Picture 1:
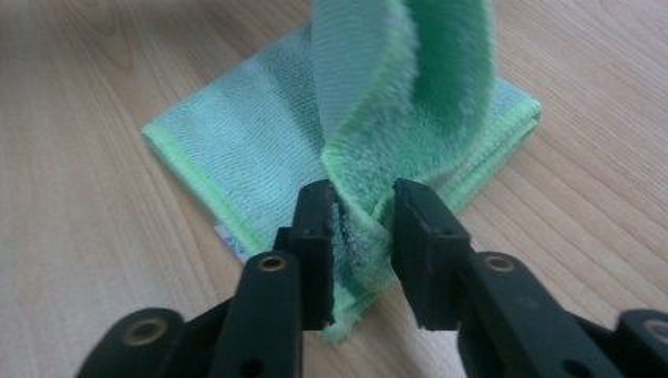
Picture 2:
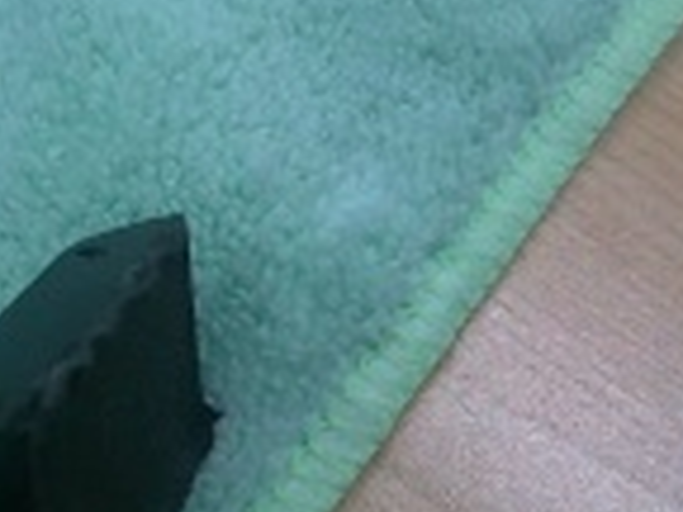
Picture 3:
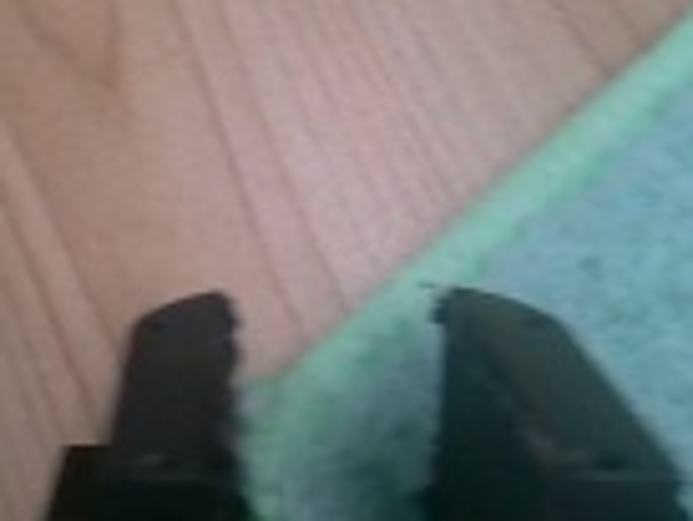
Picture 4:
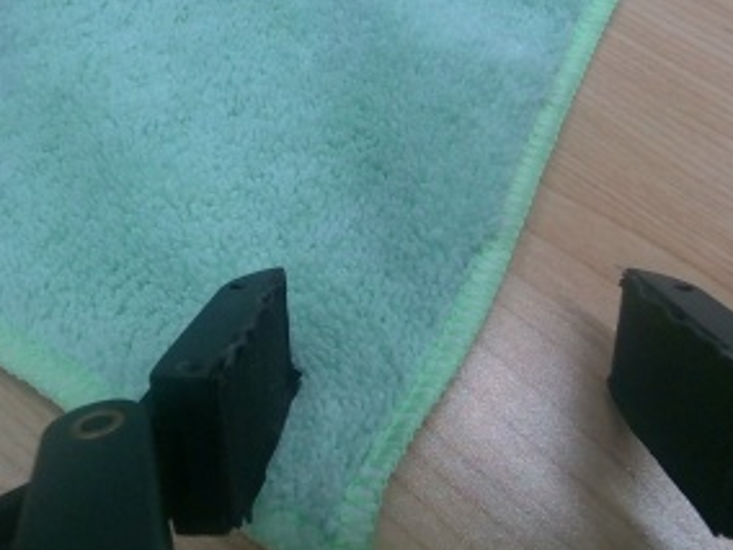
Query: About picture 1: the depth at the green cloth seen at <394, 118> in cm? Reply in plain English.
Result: The depth is 10.7 centimetres.
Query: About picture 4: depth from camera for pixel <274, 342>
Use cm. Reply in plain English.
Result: 8.5 centimetres or so.
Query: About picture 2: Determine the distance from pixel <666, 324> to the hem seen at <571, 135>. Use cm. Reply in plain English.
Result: Around 2.5 centimetres.
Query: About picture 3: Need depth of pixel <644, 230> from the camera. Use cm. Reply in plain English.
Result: Somewhere near 12.7 centimetres.
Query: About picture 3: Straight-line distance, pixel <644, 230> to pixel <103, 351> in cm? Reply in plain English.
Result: Somewhere around 6.2 centimetres.
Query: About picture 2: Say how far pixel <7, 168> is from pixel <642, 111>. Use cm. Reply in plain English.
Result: I get 6.9 centimetres.
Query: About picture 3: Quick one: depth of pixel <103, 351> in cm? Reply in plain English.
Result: 11.6 centimetres from the camera.
